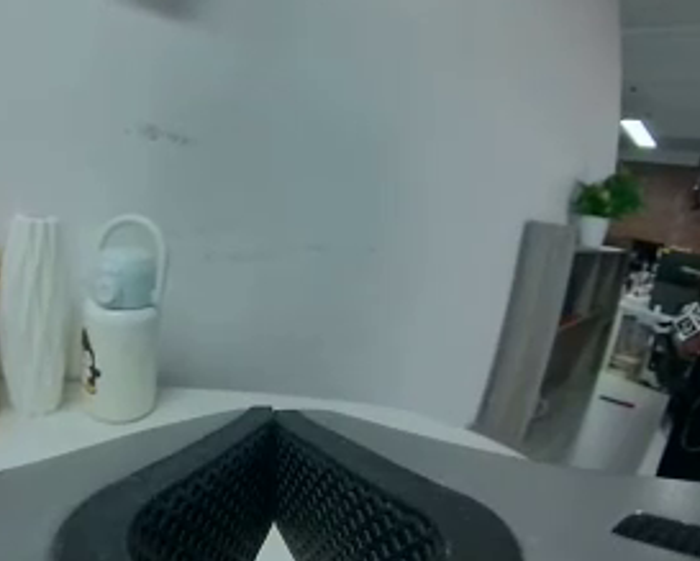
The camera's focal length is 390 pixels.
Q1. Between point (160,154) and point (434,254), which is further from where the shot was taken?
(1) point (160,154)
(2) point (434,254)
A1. (2) point (434,254)

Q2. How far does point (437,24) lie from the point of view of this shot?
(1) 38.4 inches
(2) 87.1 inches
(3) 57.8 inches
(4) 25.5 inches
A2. (4) 25.5 inches

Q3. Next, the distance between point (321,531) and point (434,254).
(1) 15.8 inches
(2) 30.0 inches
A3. (2) 30.0 inches

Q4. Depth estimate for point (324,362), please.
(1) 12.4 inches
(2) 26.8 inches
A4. (2) 26.8 inches

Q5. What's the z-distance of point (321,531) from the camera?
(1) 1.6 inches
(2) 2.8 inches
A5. (2) 2.8 inches

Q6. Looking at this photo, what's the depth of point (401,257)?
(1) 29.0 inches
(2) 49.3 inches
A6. (1) 29.0 inches

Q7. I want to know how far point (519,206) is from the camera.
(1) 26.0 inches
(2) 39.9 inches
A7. (2) 39.9 inches

